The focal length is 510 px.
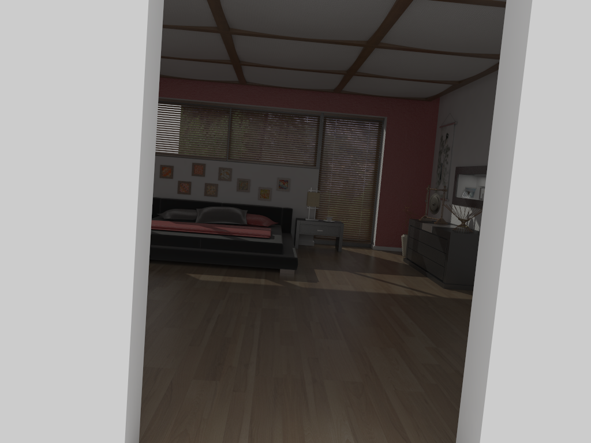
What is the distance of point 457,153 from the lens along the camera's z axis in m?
7.01

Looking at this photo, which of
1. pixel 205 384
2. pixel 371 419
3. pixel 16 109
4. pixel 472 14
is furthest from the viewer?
pixel 472 14

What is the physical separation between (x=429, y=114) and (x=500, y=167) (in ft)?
21.6

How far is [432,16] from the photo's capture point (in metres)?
3.87

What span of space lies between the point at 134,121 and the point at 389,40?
11.9 feet

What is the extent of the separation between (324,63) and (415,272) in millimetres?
2740

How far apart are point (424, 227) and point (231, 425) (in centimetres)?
470

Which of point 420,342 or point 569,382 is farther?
point 420,342

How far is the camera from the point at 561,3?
1.63 m

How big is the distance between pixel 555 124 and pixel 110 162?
4.71 ft

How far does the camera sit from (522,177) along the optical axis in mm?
1676

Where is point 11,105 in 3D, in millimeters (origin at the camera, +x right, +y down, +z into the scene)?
(-883, -361, 1591)

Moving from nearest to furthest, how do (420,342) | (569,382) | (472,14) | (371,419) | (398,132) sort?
(569,382) < (371,419) < (420,342) < (472,14) < (398,132)

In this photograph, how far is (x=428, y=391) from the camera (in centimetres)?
270

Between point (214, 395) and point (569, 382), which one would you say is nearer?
point (569, 382)

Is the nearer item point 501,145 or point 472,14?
point 501,145

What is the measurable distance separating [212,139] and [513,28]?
671 cm

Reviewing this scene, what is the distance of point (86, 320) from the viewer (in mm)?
1663

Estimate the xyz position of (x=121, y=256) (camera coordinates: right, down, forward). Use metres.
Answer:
(-0.56, 0.11, 1.65)

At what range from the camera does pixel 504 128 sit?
176cm

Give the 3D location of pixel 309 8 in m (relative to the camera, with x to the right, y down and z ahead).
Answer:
(0.10, -1.61, 3.86)

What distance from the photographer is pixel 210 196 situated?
791 cm

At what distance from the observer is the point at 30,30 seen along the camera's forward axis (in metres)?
1.57
